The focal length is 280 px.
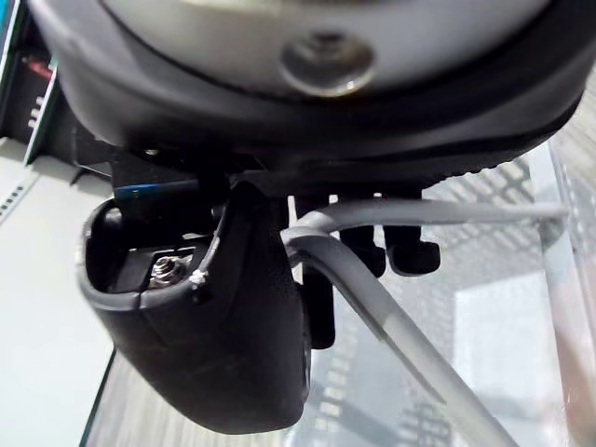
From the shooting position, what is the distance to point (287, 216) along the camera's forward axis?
0.12 m

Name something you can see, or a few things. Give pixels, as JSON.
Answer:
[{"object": "wire mesh", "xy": [504, 185]}]

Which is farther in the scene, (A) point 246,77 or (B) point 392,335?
(B) point 392,335

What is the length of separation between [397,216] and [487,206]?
9.9cm

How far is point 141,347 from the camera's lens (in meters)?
0.05

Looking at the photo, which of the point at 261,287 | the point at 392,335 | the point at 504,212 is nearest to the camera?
the point at 261,287

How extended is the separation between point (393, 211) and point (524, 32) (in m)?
0.07

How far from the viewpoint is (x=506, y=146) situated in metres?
0.06

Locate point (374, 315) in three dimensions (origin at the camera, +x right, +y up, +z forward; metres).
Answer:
(0.024, -0.029, 0.094)

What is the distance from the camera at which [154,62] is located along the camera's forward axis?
0.05 m

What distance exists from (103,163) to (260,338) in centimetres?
5.4

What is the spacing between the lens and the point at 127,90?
0.160 feet

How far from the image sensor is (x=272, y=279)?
6.8 cm

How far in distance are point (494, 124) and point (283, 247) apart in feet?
0.18

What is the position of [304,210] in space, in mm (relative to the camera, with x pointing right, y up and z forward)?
(0, 7, 112)

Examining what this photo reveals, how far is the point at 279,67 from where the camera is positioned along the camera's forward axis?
0.151 feet

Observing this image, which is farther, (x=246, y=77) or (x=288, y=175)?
(x=288, y=175)

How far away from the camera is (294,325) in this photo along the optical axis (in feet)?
0.26
